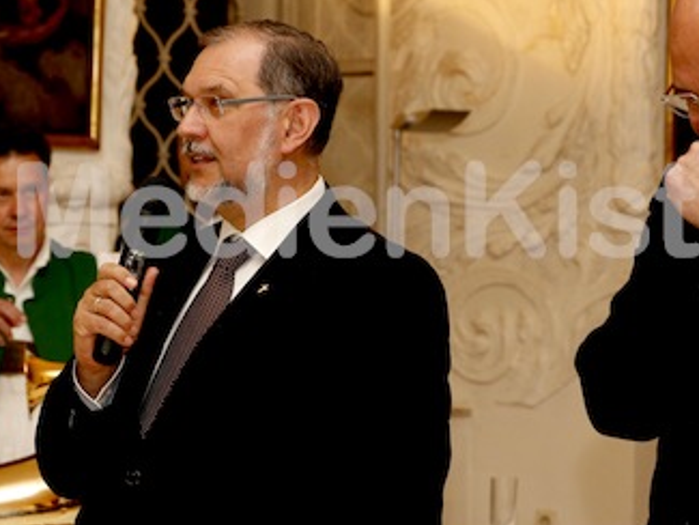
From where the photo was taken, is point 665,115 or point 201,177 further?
point 665,115

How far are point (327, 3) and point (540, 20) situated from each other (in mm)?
1051

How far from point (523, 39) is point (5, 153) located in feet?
12.6

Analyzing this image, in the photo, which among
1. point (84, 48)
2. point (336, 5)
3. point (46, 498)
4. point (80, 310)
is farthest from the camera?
point (336, 5)

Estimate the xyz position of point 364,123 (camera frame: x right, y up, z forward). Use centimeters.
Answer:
(7, 65, 842)

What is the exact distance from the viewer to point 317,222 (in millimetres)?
2942

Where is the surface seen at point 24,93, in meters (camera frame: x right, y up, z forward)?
(-1.29, 0.67, 7.09)

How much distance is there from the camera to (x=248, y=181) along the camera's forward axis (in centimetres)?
292

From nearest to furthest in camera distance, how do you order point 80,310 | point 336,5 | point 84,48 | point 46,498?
point 80,310 → point 46,498 → point 84,48 → point 336,5

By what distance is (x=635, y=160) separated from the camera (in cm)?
804

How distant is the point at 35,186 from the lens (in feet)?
16.4

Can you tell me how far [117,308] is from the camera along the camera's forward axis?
266 centimetres

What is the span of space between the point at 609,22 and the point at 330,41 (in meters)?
1.34

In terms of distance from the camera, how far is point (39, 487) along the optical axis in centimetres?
365

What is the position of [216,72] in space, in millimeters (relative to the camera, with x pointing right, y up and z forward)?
(-218, 311, 2933)

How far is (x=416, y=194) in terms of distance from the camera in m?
8.33

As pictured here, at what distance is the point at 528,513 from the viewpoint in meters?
8.27

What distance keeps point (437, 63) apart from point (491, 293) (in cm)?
110

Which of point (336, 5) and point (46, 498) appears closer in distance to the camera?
point (46, 498)

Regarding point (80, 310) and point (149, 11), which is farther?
point (149, 11)

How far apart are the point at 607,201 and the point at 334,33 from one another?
1.54 m

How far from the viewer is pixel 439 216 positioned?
837 cm

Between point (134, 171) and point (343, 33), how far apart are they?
1328mm
